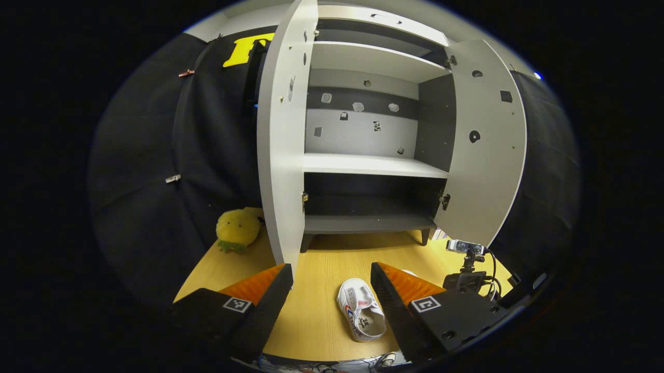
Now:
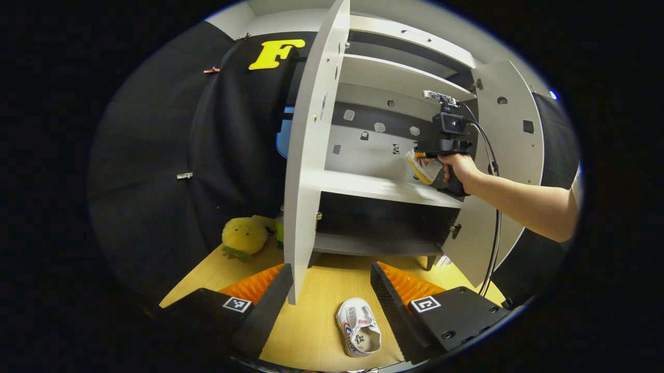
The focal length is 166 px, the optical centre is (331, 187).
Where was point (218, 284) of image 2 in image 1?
[218, 282]
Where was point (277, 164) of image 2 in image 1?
hidden
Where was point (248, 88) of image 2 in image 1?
[224, 84]
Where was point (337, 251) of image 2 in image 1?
[330, 231]
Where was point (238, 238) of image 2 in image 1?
[231, 230]
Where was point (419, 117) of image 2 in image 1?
[397, 94]
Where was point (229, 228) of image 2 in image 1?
[221, 223]
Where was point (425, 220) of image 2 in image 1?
[414, 195]
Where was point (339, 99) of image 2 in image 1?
[313, 83]
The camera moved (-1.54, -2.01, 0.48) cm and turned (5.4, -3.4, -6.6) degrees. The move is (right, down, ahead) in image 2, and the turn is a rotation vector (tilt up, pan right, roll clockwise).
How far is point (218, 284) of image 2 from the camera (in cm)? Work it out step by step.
Match in image 1: (218, 282)
Lens distortion: too large to triangulate
Depth ~ 32.1 cm
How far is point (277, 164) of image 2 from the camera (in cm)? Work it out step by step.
Match in image 1: hidden, so can't triangulate
Depth ~ 75.9 cm
